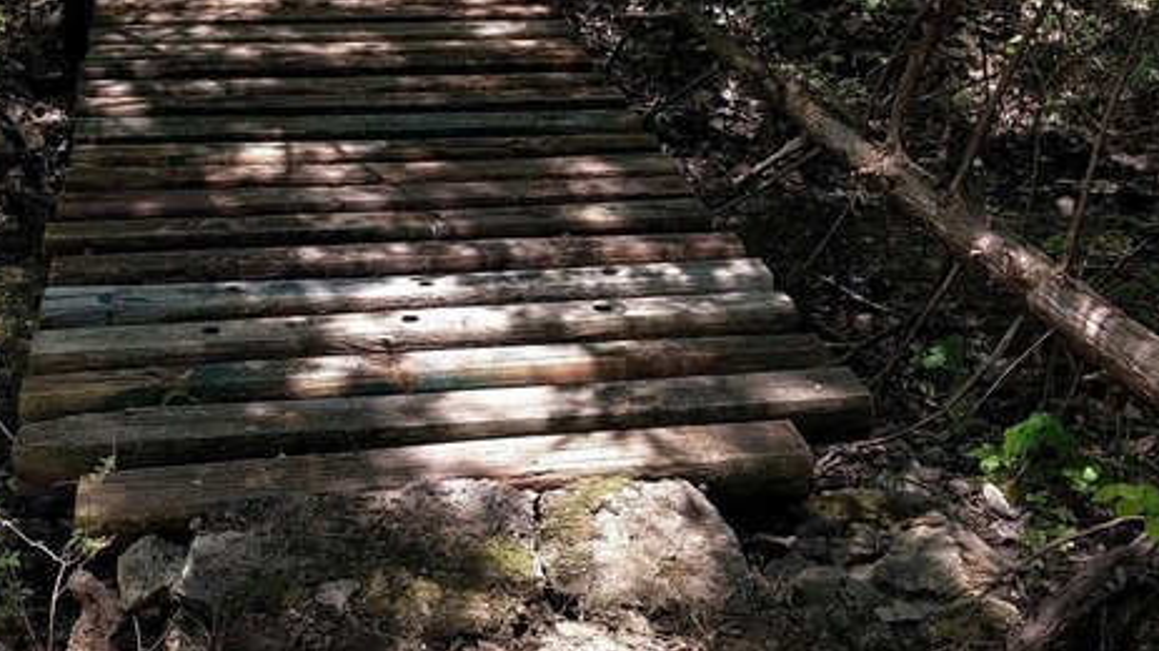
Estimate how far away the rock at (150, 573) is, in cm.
345.1
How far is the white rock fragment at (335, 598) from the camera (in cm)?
328.3
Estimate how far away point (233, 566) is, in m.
3.340
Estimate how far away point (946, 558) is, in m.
3.604
